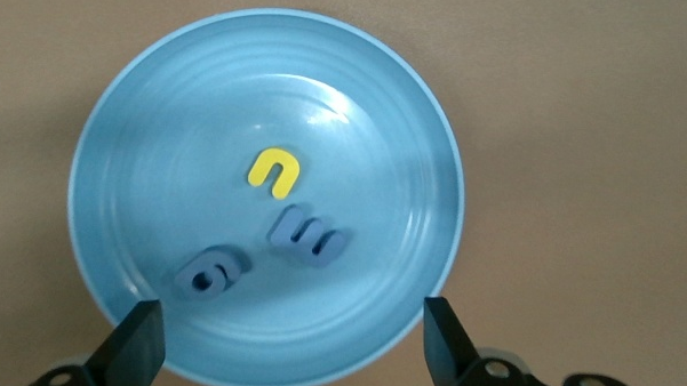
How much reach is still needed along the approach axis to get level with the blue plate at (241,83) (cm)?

approximately 7.9 cm

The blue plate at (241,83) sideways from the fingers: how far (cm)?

left: 3.1 cm

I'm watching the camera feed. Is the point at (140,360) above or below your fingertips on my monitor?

below

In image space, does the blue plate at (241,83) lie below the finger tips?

no

